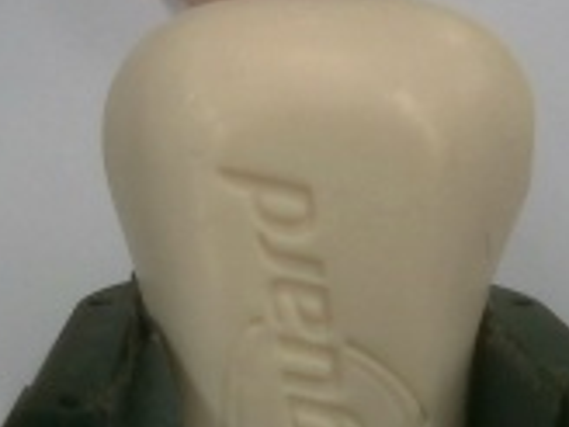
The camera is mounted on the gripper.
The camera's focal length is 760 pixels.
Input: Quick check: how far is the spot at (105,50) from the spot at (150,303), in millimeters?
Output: About 166 millimeters.
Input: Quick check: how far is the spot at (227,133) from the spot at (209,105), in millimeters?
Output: About 4 millimeters.
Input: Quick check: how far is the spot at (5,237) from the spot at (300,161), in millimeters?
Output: About 145 millimeters.
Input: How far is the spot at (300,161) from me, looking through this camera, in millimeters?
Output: About 81 millimeters.
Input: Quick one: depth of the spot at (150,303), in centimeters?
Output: About 8.9 centimeters.
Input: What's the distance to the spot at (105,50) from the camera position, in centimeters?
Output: About 23.8 centimeters.
